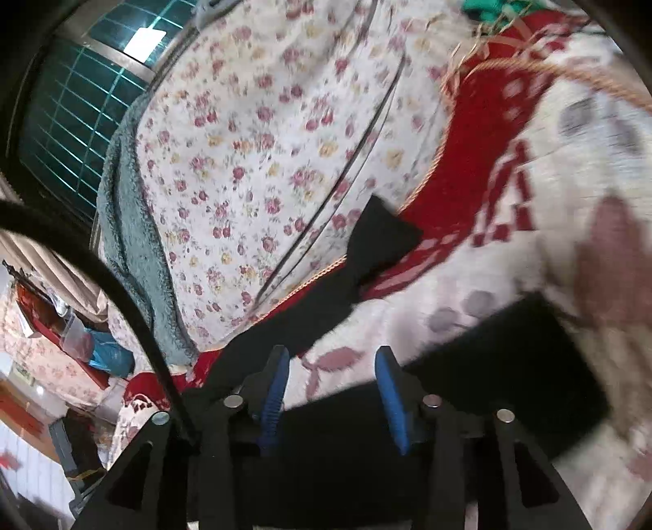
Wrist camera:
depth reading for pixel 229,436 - 6 cm
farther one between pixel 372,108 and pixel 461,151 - pixel 372,108
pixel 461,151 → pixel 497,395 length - 24 cm
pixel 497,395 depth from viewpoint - 11 cm
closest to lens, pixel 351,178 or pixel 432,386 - pixel 432,386
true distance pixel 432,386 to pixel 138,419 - 84 cm
